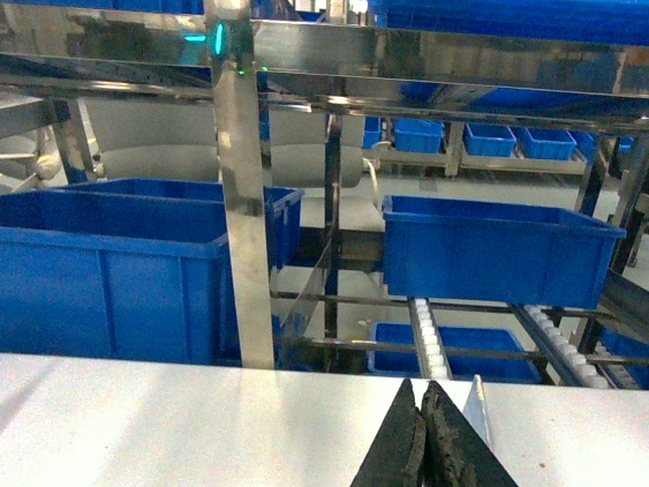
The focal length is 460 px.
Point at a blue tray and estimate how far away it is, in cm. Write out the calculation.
Pixel: (450, 248)
Opposite edges: (385, 245), (609, 259)
Span in pixels = √((609 - 385)² + (259 - 245)²) = 224 px
Physical span ≈ 42.8 cm
Depth = focal length × physical span / span in pixels = 460 × 42.8 / 224 = 87.9 cm
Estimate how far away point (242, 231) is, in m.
0.44
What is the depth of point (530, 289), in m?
0.90
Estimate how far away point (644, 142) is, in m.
0.99
